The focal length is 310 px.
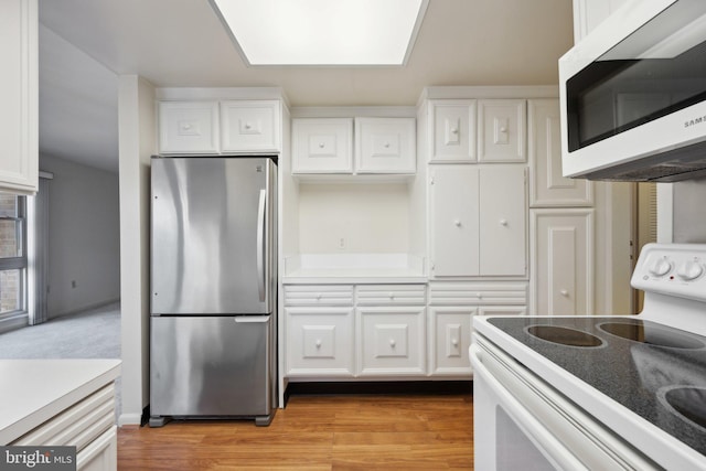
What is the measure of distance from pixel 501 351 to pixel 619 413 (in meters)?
0.40

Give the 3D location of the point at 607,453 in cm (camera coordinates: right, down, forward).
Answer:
(39, 34, 48)

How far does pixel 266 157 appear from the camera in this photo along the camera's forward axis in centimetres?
220

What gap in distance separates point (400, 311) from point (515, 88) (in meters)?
1.74

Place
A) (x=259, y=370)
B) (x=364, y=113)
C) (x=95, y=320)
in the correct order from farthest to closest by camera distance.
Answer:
(x=95, y=320) → (x=364, y=113) → (x=259, y=370)

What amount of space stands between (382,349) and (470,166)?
1.42 m

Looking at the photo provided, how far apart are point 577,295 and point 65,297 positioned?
259 inches

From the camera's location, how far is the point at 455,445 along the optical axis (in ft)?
5.83

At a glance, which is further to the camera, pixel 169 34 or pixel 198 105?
pixel 198 105

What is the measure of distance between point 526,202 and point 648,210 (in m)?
1.04

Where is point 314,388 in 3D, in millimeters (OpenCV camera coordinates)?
(-290, 1167, 2381)

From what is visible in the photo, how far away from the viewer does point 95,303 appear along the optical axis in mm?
5449

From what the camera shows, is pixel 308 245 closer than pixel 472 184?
No

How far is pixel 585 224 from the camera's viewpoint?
2146 mm

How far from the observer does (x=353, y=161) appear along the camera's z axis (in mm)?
2414

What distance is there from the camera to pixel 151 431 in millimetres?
1930

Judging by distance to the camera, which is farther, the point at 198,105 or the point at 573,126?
the point at 198,105

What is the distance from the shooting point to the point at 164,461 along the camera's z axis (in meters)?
1.68

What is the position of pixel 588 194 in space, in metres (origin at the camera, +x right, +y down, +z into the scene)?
(1.61, -0.28, 2.14)

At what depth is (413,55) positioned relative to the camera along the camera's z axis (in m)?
1.78

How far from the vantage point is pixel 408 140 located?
7.95ft

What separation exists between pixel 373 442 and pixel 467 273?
121cm

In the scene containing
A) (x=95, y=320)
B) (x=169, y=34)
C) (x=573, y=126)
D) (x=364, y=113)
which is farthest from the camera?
(x=95, y=320)
